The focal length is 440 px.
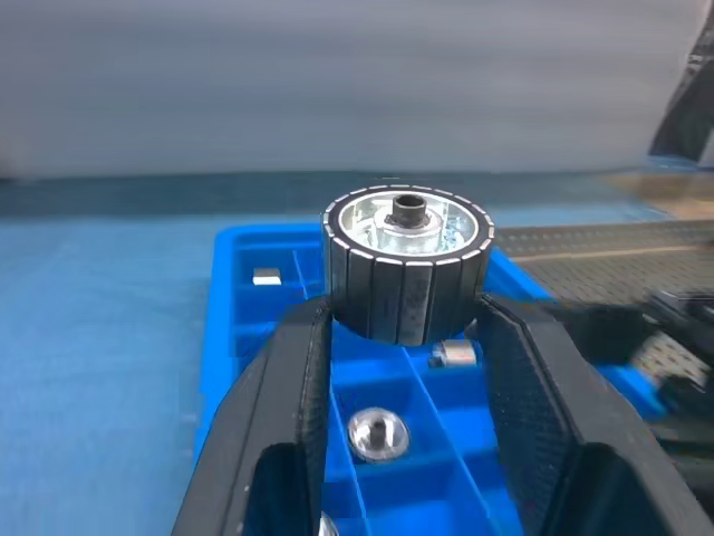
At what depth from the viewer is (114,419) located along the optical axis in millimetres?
260

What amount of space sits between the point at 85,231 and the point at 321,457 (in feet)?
1.658

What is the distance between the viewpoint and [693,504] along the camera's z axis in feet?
0.176

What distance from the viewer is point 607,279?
1.529ft

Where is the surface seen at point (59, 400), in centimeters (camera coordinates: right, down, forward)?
(-18.7, 8.1, 27.0)

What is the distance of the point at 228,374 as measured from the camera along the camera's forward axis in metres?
0.224

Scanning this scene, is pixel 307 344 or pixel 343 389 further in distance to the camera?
pixel 343 389

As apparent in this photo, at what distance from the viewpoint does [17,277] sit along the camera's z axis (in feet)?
1.279

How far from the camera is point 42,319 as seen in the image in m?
0.339

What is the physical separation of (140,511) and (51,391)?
0.388 ft

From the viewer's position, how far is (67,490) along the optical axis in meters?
0.219

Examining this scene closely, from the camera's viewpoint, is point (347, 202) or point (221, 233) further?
point (221, 233)

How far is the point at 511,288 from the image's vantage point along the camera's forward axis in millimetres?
334

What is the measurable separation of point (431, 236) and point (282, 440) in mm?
55

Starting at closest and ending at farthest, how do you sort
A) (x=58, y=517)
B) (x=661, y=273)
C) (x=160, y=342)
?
(x=58, y=517) → (x=160, y=342) → (x=661, y=273)

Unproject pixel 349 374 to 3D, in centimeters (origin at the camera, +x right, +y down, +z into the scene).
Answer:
(-0.6, 6.9, 29.3)

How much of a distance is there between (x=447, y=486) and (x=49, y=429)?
0.746 ft

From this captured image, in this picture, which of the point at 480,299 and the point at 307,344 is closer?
the point at 307,344

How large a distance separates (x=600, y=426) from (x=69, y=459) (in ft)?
0.888

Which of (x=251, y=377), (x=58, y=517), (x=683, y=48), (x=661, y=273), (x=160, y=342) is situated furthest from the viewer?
(x=683, y=48)

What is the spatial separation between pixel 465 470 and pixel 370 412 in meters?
0.061

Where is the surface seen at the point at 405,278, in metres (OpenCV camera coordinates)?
(0.010, 0.001, 0.089)

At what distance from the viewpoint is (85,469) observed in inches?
9.04
